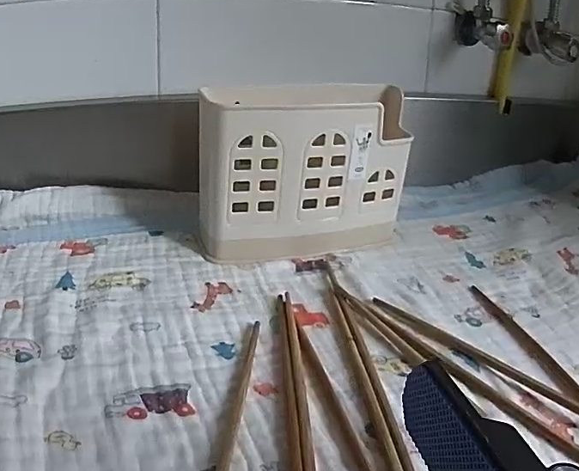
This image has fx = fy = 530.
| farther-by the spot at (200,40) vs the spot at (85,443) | 0.251 meters |
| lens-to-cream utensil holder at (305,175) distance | 0.447 meters |
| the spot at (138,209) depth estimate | 0.518 meters |
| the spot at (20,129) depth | 0.471 meters |
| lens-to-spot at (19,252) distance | 0.437 meters |
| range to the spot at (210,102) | 0.402 meters |
